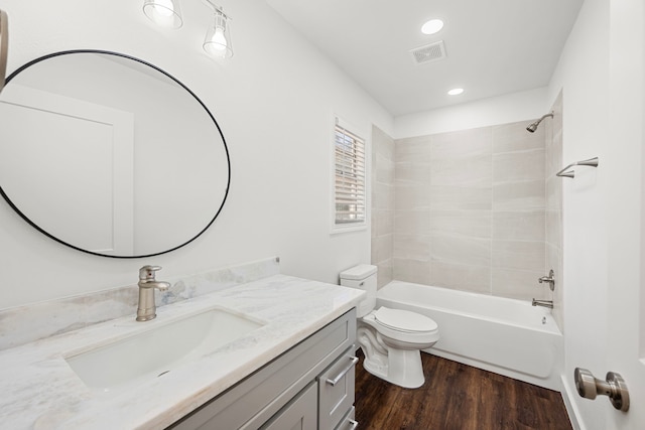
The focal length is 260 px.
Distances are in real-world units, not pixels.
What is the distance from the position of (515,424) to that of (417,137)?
9.26 feet

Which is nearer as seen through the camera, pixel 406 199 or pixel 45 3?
pixel 45 3

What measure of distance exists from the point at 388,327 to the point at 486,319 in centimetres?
90

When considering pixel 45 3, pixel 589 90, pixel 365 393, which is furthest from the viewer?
pixel 365 393

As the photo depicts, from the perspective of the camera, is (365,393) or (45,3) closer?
(45,3)

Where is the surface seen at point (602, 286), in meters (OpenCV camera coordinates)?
(1.30, 0.33, 1.23)

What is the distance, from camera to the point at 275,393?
0.78 meters

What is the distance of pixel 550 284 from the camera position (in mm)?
2295

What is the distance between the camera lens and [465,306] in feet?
9.58

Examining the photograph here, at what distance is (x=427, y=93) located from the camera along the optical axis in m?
2.77

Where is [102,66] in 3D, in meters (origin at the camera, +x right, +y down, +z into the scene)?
(-0.77, -0.52, 0.93)

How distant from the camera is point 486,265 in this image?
2.89m

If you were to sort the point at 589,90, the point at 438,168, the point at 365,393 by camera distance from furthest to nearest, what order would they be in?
the point at 438,168 > the point at 365,393 > the point at 589,90

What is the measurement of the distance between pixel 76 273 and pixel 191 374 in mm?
607

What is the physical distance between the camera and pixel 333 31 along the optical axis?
1850 mm

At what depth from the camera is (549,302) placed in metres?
2.32

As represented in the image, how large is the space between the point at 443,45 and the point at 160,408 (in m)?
2.51

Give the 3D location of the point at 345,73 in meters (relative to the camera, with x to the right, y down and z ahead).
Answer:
(0.21, -1.29, 2.39)

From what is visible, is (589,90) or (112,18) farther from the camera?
(589,90)

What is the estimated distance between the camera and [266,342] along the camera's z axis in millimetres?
771

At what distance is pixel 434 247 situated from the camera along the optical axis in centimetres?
319

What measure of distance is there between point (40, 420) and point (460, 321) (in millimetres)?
2643

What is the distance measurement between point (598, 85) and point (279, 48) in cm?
174
